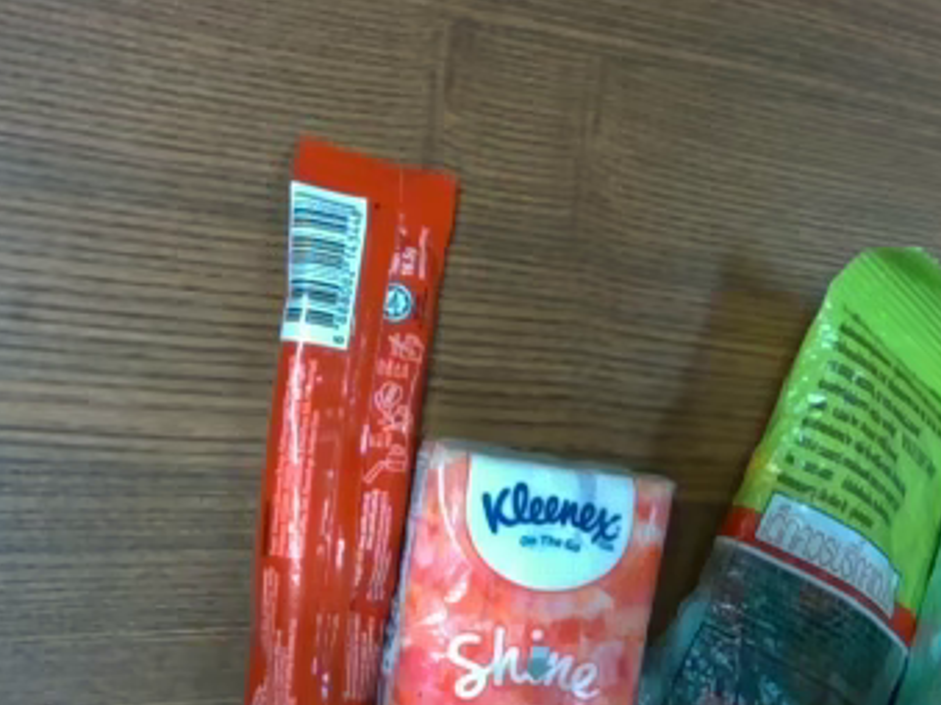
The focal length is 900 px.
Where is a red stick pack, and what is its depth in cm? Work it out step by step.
Position in the image: (370, 228)
Endpoints: (259, 515), (399, 533)
Size in pixels = √((399 - 259)² + (533 - 515)²) = 141 px
Real size ≈ 2.8 cm
Depth = focal length × real size / size in pixels = 900 × 2.8 / 141 = 17.9 cm
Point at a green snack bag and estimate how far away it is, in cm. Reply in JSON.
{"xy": [775, 659], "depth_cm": 20.6}
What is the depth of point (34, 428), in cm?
17.2
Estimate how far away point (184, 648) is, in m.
0.185
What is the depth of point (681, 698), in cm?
20.8
